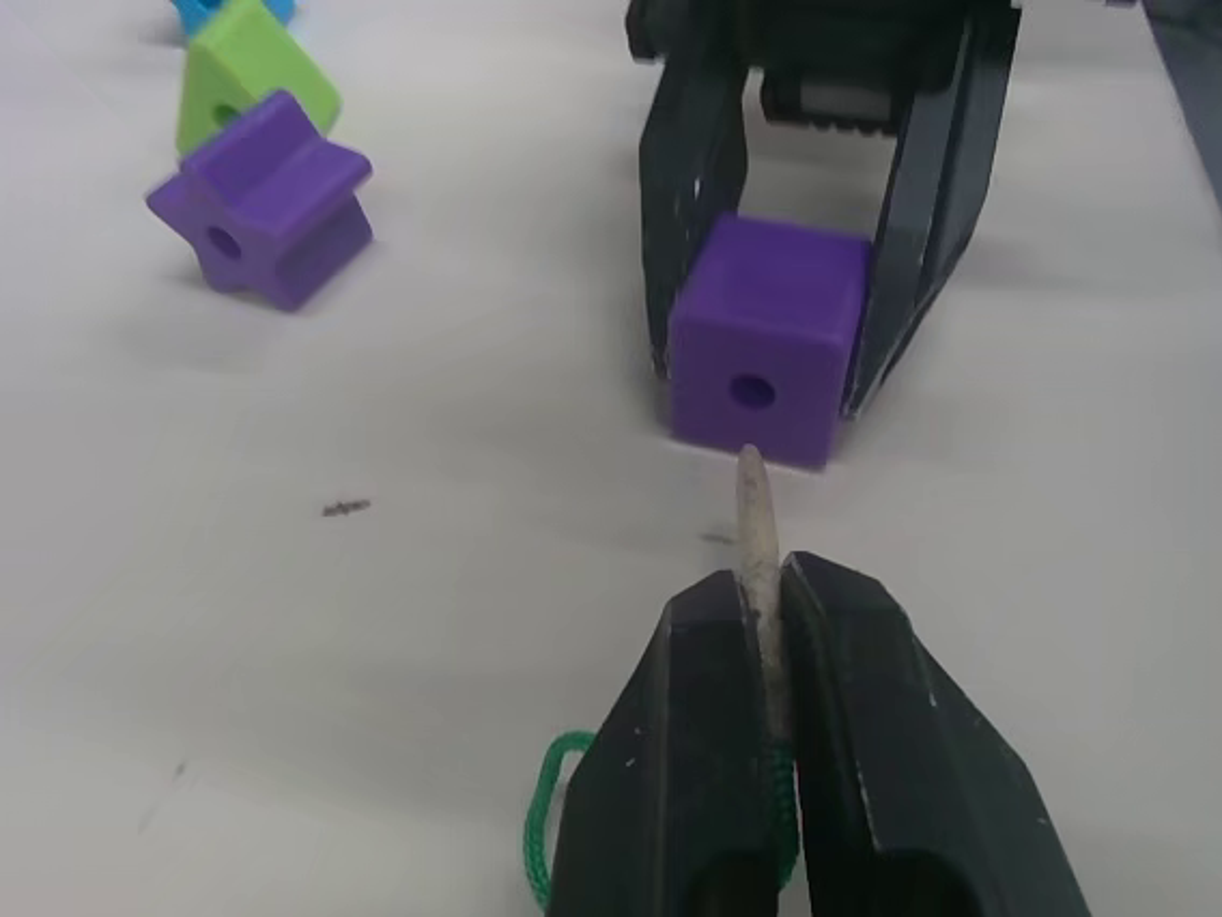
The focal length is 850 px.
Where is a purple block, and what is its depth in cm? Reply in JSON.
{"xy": [261, 199], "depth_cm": 15.8}
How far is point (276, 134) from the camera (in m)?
0.161
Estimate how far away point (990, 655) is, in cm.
12.4
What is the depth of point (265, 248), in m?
0.158
